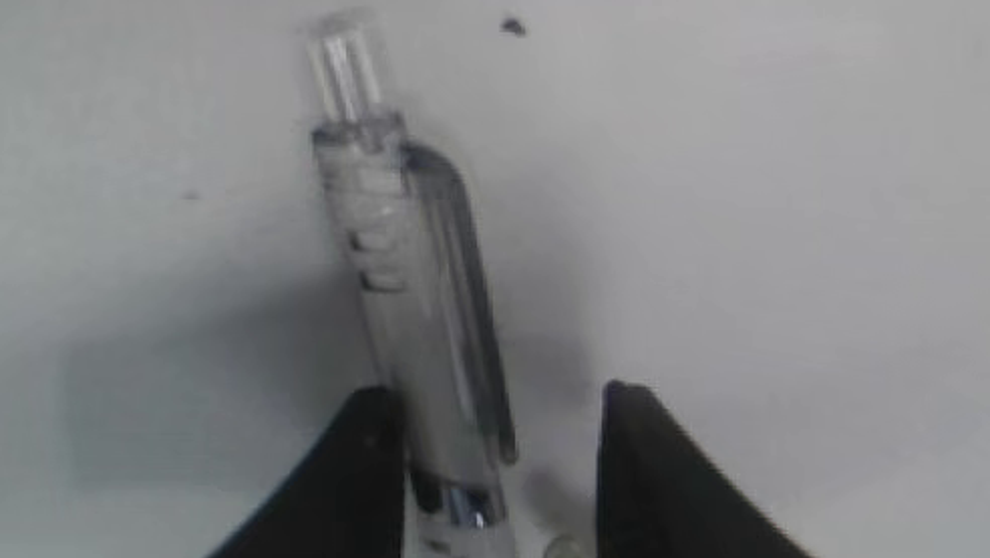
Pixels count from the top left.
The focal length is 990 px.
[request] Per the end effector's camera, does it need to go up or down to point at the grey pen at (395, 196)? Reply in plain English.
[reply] Shift up.
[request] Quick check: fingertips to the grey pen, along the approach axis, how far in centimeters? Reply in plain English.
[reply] Around 0.6 cm forward.
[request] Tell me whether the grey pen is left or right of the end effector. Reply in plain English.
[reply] I'd say left.
